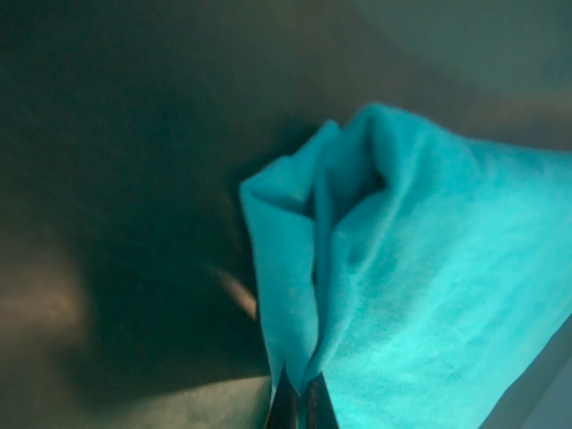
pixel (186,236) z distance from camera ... 6.8 centimeters
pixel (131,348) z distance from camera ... 7.3 centimeters
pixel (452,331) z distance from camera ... 10.0 centimeters
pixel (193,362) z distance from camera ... 8.3 centimeters
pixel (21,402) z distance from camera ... 6.6 centimeters
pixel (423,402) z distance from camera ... 11.2 centimeters
